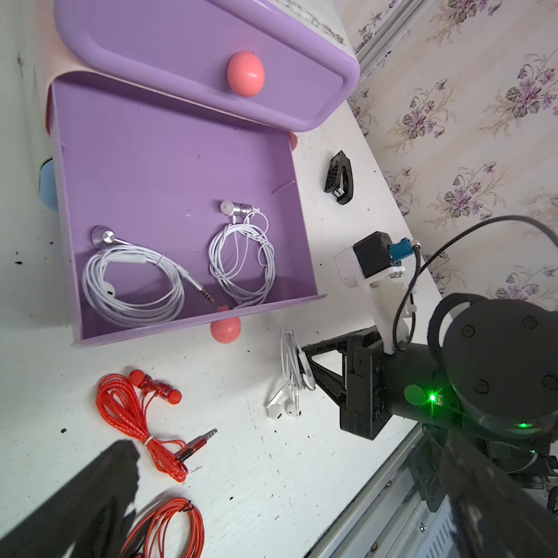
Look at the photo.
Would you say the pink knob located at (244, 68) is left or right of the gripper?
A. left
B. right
A. left
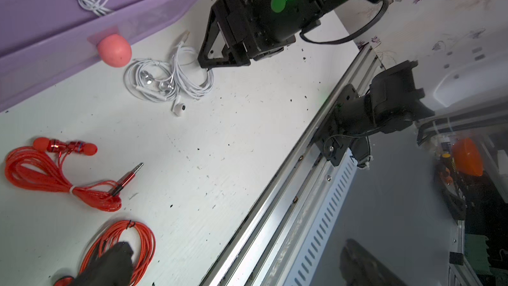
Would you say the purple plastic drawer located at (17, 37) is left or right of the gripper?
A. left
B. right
A. left
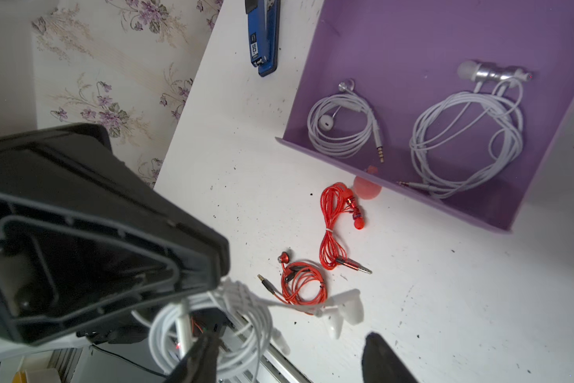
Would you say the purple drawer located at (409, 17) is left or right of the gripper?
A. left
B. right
B. right
